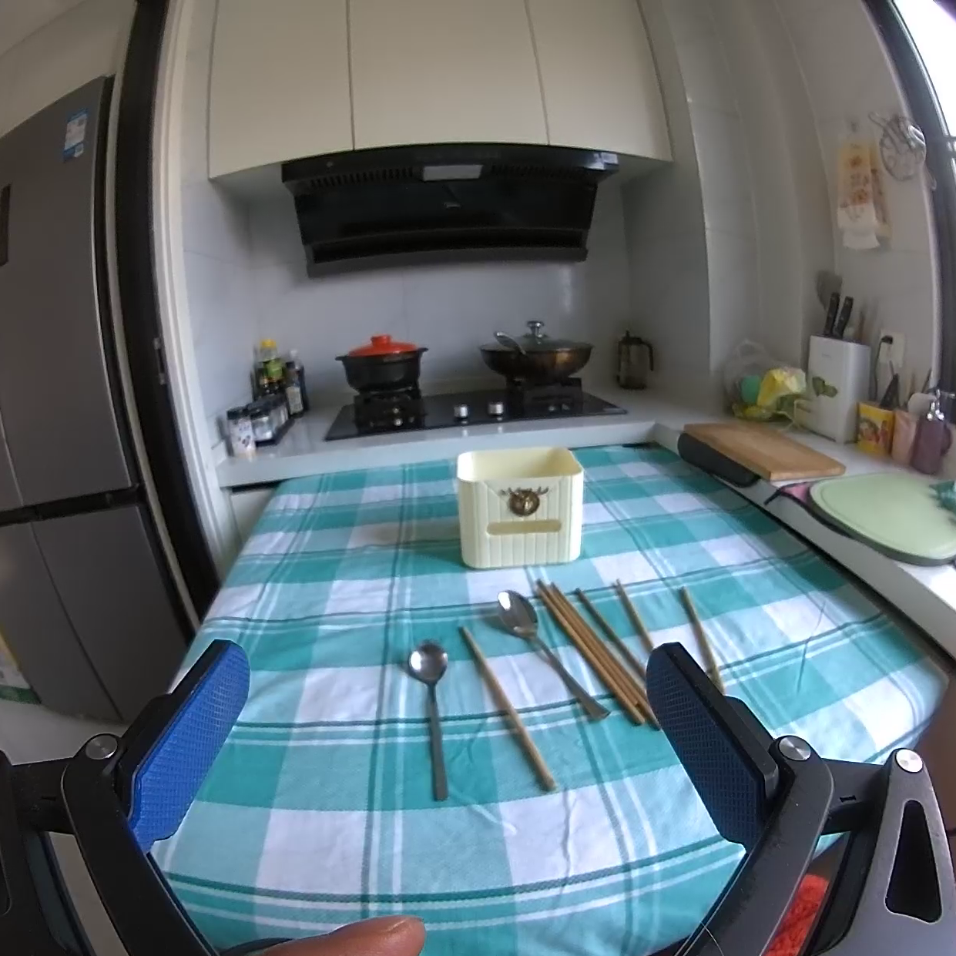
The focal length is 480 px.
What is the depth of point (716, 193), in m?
0.900
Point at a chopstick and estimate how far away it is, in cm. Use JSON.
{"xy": [480, 659], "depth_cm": 46.1}
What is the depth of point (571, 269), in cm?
141.9
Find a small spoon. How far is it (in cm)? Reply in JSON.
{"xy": [518, 617], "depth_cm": 49.9}
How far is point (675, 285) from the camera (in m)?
1.161
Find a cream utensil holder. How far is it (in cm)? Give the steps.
Location: (518, 498)
Edge pixels: (459, 511), (581, 503)
Apparent span = √((581 - 459)² + (511 - 503)²) = 122 px
True span ≈ 15.5 cm
Distance from the camera = focal length · true span / apparent span = 480 · 15.5 / 122 = 61.0 cm
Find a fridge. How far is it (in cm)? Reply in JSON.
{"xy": [116, 596], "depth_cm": 100.8}
